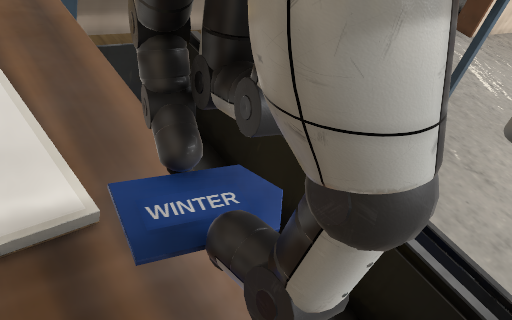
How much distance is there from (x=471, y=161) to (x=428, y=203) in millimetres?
2305

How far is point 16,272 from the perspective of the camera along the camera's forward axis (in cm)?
20.9

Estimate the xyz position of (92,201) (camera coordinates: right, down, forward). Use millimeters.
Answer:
(-83, 21, 240)

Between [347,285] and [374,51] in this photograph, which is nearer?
[374,51]

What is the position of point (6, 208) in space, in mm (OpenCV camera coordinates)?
(-117, 23, 222)

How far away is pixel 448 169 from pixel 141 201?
210.5 centimetres

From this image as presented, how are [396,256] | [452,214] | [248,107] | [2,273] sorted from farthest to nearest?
[452,214]
[396,256]
[2,273]
[248,107]

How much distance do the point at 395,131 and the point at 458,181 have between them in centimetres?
212.2

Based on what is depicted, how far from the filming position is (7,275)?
20.7 centimetres

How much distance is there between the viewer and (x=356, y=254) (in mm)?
116

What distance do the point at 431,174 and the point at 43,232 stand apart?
18.3 centimetres

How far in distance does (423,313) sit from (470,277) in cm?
20.7

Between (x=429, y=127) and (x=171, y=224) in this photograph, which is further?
(x=171, y=224)

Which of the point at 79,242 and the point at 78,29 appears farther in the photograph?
the point at 78,29

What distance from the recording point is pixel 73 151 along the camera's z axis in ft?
0.907

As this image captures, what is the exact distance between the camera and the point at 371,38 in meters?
0.083

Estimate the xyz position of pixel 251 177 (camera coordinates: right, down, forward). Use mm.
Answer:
(-2, 8, 214)

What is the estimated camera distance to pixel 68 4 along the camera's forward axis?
40.21 inches

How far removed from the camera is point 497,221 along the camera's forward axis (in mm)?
1889

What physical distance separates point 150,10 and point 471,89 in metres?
3.033

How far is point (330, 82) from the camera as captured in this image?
0.088m

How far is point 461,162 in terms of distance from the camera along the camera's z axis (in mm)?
2168

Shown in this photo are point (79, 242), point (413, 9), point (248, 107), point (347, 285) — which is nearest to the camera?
point (413, 9)
